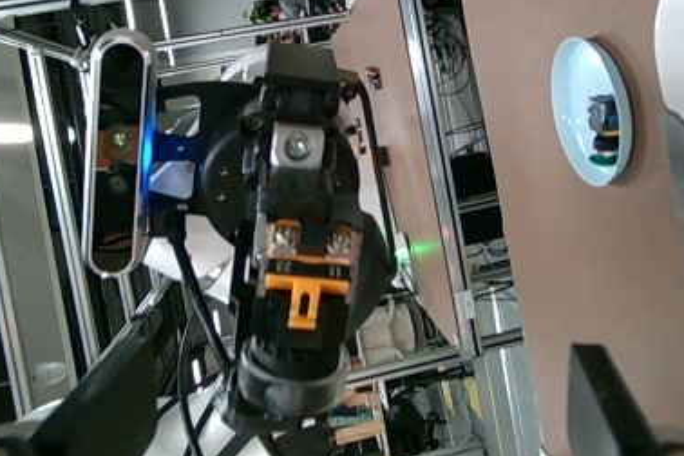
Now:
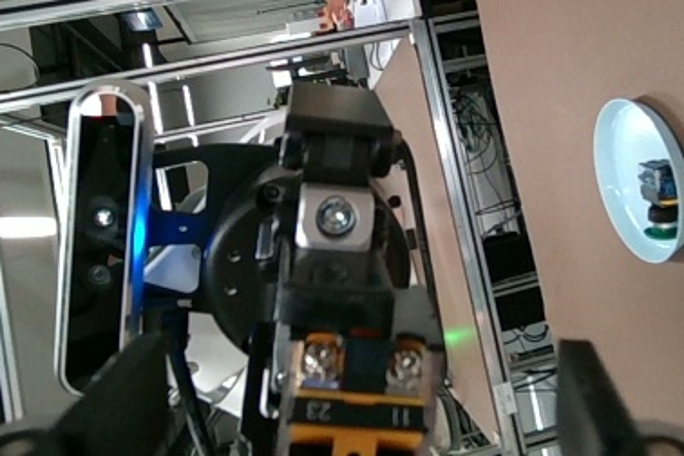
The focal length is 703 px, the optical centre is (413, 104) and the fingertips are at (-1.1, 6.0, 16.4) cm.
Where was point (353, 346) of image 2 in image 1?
[306, 227]
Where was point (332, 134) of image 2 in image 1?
[296, 87]
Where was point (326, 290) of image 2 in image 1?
[290, 193]
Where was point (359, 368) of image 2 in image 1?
[309, 241]
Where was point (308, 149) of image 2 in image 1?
[279, 97]
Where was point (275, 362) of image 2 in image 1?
[255, 247]
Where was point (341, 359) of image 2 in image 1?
[298, 235]
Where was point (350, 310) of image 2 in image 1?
[305, 205]
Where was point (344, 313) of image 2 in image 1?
[301, 208]
